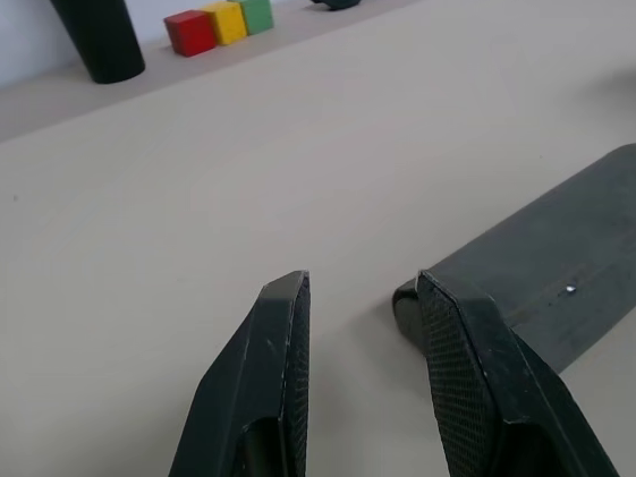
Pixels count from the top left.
Query: Distance from camera: which is greater, pixel x=605, y=168 or pixel x=330, y=7?
Result: pixel x=330, y=7
Query: Distance from camera: which is greater, pixel x=261, y=19 or pixel x=522, y=385?
Result: pixel x=261, y=19
Query: Now find how far pixel x=605, y=168 is from pixel x=522, y=385. Measure in centimetres. Leave out the unit.
Result: 18.1
Query: I need the actual distance from pixel x=330, y=7 to pixel x=465, y=457, not the on-screen one. Measure in centimetres. Leave out the unit.
Result: 64.5
Query: What distance is pixel x=465, y=457 from the camera at? Measure in centimetres. Leave out the unit.
Result: 6.9
Query: Give the depth of pixel x=440, y=366 relative to the camera. Measure in centimetres. Leave out the unit.
Result: 8.3
Query: In this picture, how far from the camera is pixel x=447, y=366? Measure in centimetres. Leave out the unit.
Result: 7.8
